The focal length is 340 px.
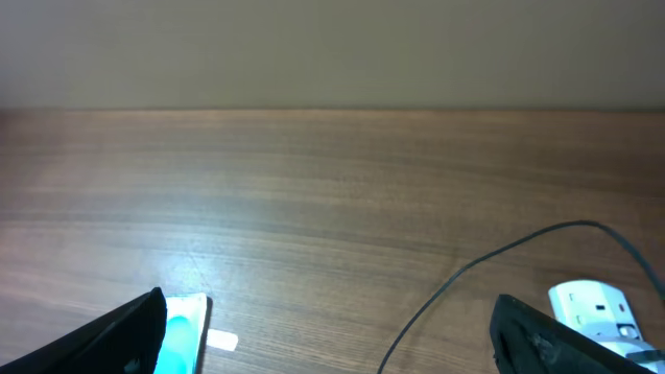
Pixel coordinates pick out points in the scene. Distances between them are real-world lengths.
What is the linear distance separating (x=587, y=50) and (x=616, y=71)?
0.056 metres

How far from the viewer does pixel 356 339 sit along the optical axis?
1.297 ft

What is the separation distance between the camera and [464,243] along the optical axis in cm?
42.6

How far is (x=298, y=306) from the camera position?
426mm

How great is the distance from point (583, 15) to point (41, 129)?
0.954 metres

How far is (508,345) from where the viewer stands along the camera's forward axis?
3.39 inches

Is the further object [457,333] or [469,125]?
[469,125]

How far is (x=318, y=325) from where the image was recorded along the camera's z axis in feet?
1.346

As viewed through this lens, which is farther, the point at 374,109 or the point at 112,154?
the point at 112,154

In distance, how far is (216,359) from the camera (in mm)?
412

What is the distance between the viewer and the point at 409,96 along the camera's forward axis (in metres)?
0.526

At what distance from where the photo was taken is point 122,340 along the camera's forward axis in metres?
0.075

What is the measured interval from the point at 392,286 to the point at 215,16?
42.3cm

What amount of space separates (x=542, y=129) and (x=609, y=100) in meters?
0.091

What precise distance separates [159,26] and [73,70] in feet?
0.821

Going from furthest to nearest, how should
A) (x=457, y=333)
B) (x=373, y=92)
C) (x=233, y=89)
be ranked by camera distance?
(x=233, y=89), (x=373, y=92), (x=457, y=333)

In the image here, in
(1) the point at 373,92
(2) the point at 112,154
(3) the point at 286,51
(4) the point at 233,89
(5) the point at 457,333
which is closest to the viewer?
(5) the point at 457,333

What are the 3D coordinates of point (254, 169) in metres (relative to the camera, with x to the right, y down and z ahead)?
(-0.126, -0.028, 0.544)

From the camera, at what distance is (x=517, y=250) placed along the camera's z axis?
0.410m

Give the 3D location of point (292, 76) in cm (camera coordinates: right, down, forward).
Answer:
(-6.2, -17.3, 52.9)

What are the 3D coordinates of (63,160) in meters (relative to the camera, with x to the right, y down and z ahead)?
(-0.520, -0.052, 0.642)

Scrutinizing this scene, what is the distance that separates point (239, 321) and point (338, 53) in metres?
0.383
